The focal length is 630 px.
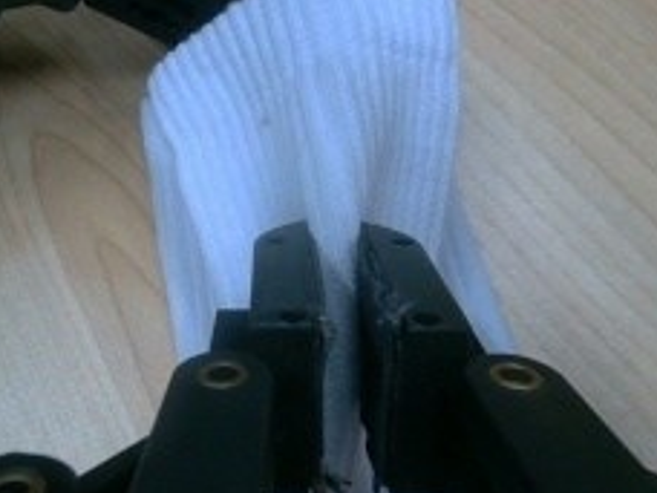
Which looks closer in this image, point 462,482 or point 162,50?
point 462,482

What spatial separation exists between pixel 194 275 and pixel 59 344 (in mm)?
41

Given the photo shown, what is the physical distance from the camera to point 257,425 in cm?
6.3

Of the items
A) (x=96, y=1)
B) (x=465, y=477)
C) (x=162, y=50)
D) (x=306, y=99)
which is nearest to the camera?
(x=465, y=477)

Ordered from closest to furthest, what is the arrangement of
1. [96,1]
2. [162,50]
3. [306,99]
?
1. [306,99]
2. [96,1]
3. [162,50]

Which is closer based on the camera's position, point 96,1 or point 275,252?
point 275,252

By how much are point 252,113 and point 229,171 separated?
11mm

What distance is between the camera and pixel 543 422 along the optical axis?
0.066 meters

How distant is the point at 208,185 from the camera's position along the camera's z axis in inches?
4.57

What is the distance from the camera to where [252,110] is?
114 millimetres

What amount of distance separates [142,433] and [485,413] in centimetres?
8.9

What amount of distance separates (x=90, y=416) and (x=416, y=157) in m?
0.089

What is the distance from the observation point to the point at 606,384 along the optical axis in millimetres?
138

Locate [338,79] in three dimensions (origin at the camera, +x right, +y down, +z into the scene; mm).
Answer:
(1, -29, 109)

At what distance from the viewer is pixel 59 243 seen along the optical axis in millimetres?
150

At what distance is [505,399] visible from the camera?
0.069 metres

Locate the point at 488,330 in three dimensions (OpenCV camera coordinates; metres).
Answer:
(0.034, 0.018, 0.140)

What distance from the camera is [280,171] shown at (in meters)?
0.110

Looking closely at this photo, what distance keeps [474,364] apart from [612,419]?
3.00 inches

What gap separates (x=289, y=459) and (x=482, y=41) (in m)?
0.134

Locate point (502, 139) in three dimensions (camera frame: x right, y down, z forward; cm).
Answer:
(4.3, -2.7, 16.1)

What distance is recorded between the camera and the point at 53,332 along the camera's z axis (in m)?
0.141

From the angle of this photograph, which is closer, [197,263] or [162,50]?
[197,263]
